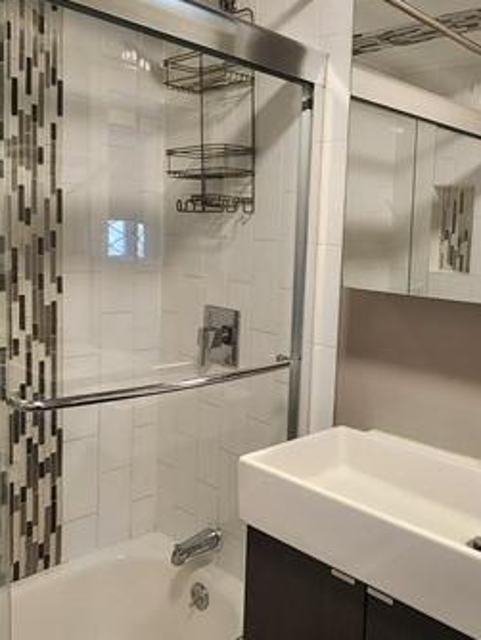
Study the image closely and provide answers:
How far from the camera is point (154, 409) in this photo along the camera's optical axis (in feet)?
7.27

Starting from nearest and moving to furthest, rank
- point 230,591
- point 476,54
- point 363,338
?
point 476,54
point 363,338
point 230,591

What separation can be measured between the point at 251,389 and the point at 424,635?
1044 millimetres

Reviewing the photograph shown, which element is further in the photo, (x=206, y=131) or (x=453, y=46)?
(x=206, y=131)

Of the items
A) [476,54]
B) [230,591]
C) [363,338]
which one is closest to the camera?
[476,54]

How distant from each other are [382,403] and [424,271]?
14.7 inches

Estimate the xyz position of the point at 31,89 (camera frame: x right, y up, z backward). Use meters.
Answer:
(-0.54, 0.63, -1.84)

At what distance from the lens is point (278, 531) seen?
128 cm

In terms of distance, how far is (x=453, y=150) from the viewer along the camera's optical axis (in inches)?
55.5

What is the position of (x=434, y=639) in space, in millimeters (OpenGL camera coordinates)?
(327, -530, -1013)

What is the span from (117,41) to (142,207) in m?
0.55

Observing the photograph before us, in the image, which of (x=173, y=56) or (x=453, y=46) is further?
(x=173, y=56)

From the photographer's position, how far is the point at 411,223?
151 cm

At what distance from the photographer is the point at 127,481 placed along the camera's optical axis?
2303 mm

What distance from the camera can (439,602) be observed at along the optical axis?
0.98 meters

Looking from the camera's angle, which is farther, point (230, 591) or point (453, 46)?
point (230, 591)

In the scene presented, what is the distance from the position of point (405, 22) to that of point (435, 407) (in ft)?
3.12

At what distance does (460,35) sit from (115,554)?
1.95 m

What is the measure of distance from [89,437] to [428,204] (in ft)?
4.48

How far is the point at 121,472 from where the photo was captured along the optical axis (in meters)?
2.29

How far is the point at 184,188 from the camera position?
85.2 inches

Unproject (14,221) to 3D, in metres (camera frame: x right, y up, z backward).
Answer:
(-0.59, 0.27, -1.86)

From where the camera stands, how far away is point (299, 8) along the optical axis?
1.73 meters
